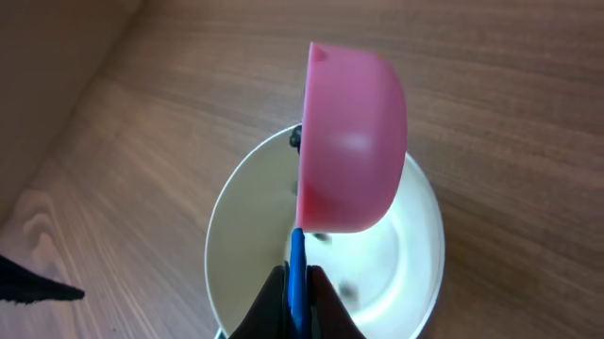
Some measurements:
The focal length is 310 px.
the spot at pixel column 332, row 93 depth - 10.3 centimetres
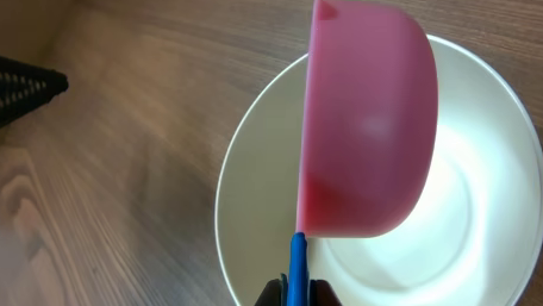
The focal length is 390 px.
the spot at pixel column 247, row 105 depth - 39.2 centimetres
